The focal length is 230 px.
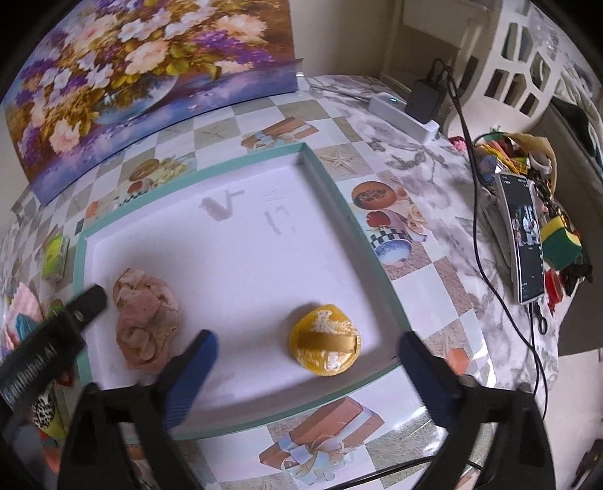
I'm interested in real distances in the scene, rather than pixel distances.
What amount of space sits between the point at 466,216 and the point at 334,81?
1.223 feet

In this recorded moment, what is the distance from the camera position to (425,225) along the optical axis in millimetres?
231

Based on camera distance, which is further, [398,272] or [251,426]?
[398,272]

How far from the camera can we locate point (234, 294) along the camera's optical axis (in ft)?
0.634

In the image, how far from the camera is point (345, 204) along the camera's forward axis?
201 mm

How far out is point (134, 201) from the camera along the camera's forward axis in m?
0.197

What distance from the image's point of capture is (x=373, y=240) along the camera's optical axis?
22.1cm

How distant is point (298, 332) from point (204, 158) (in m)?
0.246

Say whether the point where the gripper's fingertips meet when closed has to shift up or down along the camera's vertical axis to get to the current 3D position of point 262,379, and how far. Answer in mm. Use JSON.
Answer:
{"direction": "down", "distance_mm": 55}

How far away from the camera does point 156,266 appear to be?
200 millimetres

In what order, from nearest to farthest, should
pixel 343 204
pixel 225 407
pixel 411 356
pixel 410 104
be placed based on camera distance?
pixel 411 356 < pixel 225 407 < pixel 343 204 < pixel 410 104

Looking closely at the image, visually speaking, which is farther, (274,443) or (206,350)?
(274,443)

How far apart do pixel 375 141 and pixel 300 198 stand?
0.155m

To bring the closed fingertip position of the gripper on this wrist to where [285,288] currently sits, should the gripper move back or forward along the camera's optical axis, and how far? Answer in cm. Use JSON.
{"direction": "forward", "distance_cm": 6.8}

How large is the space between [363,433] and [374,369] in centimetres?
5.8

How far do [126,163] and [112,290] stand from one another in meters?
0.223

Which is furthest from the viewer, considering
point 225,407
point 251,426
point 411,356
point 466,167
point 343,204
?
point 466,167

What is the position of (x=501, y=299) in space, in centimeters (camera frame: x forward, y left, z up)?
(19.9, -23.2, -4.1)

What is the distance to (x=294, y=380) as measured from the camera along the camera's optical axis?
16.8 centimetres

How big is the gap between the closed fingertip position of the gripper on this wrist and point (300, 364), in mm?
50

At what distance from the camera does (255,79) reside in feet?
0.967

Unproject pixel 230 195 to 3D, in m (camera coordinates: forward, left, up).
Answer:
(0.234, 0.081, 0.076)

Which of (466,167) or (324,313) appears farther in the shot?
(466,167)

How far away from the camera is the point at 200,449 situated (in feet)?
0.456

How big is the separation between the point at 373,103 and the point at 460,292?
319mm

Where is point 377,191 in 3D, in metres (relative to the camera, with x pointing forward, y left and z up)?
(0.246, -0.082, 0.084)

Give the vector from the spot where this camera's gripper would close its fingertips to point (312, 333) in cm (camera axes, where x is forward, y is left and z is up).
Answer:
(3.6, -0.4, -1.3)
